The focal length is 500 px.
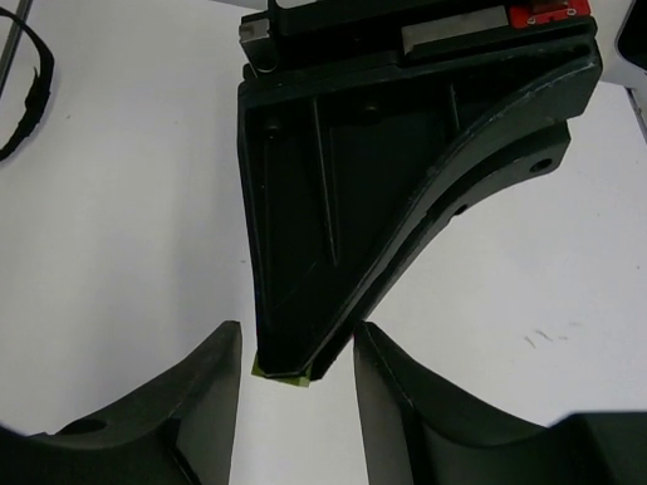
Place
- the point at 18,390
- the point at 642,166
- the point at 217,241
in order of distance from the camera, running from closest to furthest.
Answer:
the point at 18,390
the point at 217,241
the point at 642,166

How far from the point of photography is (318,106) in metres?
0.144

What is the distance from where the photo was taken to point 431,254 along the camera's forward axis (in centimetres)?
45.4

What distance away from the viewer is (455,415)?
8.0 centimetres

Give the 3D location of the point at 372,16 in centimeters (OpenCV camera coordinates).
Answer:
(1.3, -6.2, 13.9)

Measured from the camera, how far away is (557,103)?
14.2 centimetres

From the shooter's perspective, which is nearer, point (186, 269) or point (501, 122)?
point (501, 122)

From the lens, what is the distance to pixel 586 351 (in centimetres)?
45.1

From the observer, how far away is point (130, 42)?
0.474 m

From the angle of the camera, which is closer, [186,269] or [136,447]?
[136,447]

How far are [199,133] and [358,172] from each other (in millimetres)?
332

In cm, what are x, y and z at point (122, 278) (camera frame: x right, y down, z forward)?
(-15.1, 2.7, 36.4)

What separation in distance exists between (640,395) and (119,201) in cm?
48.2

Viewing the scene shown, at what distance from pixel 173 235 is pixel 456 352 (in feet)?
0.825

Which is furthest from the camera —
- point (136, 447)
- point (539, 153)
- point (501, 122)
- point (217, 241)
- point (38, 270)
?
point (217, 241)

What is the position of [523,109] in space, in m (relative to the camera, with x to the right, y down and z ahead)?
(0.054, -0.036, 0.137)

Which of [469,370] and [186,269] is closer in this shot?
[186,269]

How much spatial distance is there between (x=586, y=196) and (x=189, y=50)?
17.51 inches

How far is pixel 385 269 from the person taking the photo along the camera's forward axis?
6.14 inches

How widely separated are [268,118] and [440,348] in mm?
311

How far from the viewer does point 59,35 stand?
45.4 cm

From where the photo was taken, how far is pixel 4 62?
419 mm

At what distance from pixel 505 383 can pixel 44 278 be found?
37.1 cm
